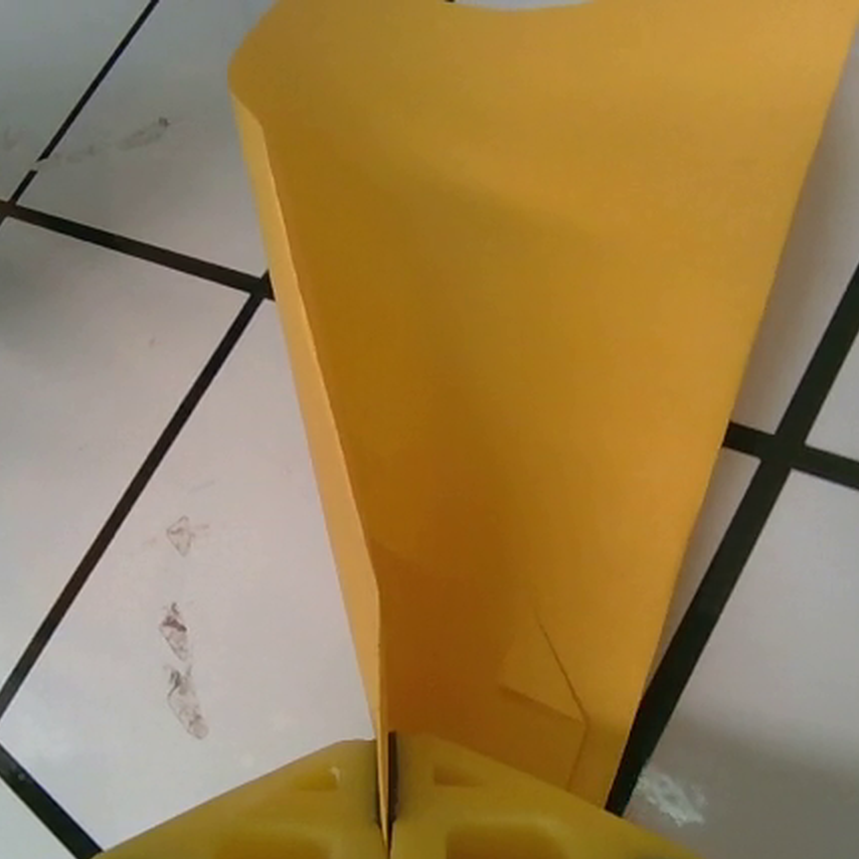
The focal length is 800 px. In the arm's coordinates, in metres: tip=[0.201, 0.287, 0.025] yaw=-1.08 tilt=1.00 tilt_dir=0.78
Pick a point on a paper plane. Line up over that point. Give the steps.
Paper plane: at (534, 363)
Spot straight below the gripper: (441, 799)
Offset right in the image ≈ 0.021 m
Offset up in the image ≈ 0.061 m
Image right, in the arm's axes = (cos(yaw), sin(yaw)) = (cos(-1.08), sin(-1.08)) = (0.471, -0.882)
Image up, in the arm's axes = (-sin(yaw), cos(yaw)) = (0.882, 0.471)
Move = offset right × image right + offset up × image up = 0.021 × (0.471, -0.882) + 0.061 × (0.882, 0.471) = (0.064, 0.010) m
New position = tip + move = (0.201, 0.287) + (0.064, 0.010) = (0.265, 0.297) m
Length of the move = √(0.064² + 0.010²) = 0.065 m
Lined up to begin with (within 0.02 m)? 0.065 ≥ 0.02, so no
